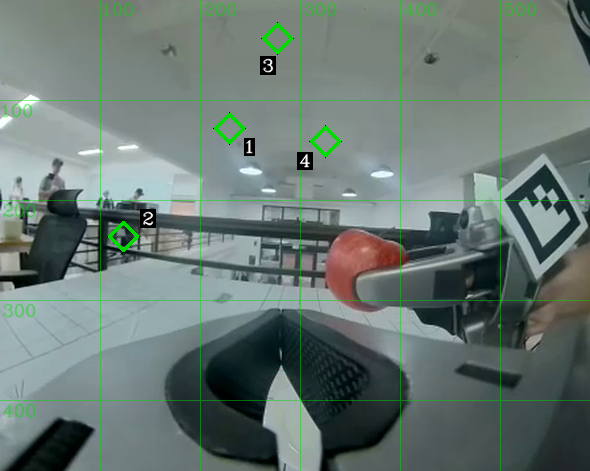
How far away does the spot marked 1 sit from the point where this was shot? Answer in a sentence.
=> It's roughly 3.87 m from the lens.
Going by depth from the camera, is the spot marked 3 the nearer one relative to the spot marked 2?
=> Yes
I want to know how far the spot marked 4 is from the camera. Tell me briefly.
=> Close to 4.20 m.
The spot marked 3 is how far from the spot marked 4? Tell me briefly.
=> Somewhere around 2.55 m.
